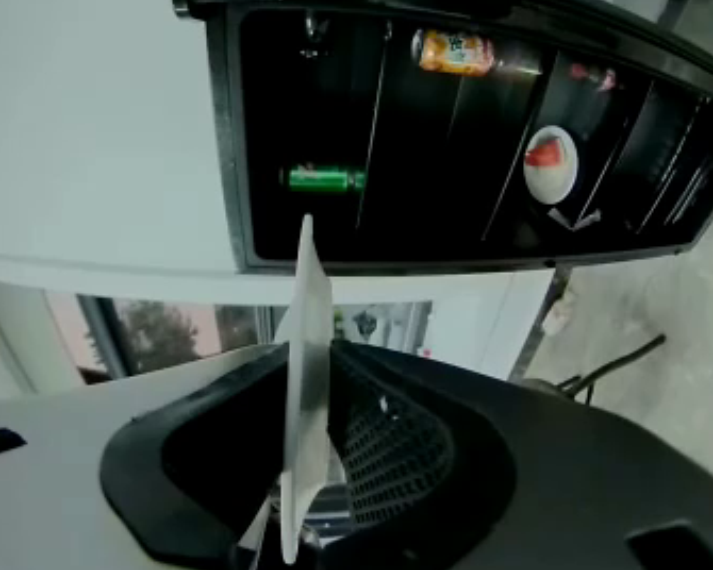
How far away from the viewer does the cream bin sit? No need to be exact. Can't see any cream bin
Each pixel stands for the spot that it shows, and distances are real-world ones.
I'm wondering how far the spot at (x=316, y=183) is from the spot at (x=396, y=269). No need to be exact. 18 centimeters
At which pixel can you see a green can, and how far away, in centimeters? (x=322, y=177), 47 centimeters
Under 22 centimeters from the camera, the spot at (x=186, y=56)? No
